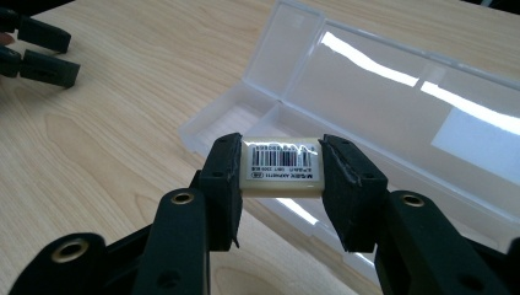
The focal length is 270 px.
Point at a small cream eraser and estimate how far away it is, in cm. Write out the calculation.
Pixel: (280, 160)
Endpoints: (281, 197), (282, 138)
Size in the image = √((282 − 281)² + (197 − 138)²) = 59 px
True size ≈ 2.3 cm
Distance from the camera = focal length × true size / size in the image = 270 × 2.3 / 59 = 10.5 cm
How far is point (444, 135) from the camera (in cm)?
16.7
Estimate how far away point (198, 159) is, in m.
0.20
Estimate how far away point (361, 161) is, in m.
0.08
